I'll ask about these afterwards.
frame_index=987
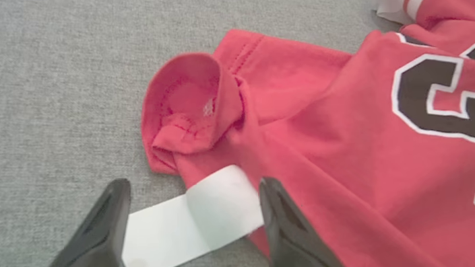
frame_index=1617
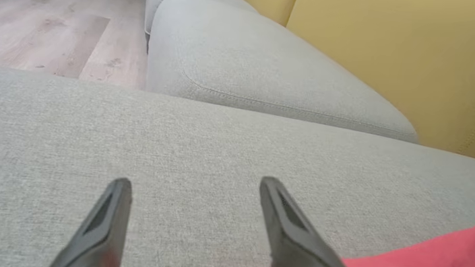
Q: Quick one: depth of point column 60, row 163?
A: approximately 8.4 inches
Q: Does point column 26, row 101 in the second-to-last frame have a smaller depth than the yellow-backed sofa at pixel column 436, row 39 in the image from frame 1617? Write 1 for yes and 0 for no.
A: 1
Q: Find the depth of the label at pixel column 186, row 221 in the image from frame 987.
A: approximately 5.2 inches
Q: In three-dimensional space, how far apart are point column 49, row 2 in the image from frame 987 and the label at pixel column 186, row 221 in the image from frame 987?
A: approximately 5.7 inches
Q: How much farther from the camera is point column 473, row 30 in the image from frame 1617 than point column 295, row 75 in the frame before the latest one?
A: 22.8 inches
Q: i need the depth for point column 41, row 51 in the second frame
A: approximately 52.0 inches
